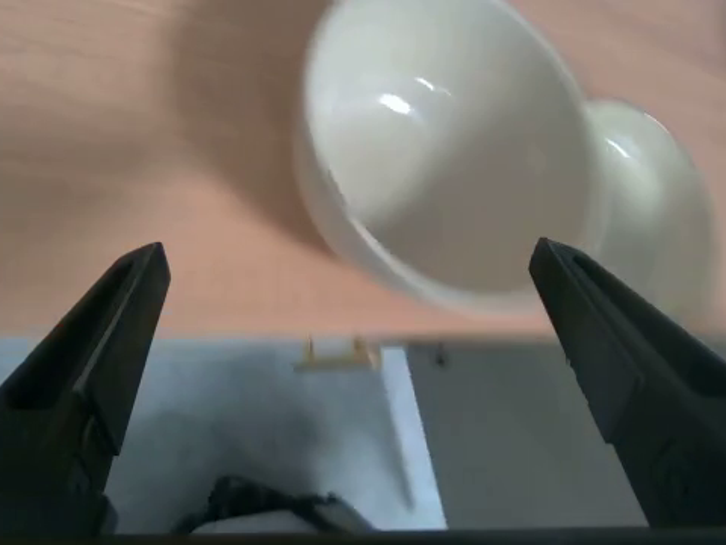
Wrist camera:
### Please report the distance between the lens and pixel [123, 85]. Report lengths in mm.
190

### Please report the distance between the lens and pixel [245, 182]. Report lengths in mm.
207

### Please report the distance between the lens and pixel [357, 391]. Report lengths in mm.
1036

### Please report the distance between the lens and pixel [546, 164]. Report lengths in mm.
239

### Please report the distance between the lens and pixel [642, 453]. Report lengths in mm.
90

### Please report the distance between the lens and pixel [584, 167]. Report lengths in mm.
232

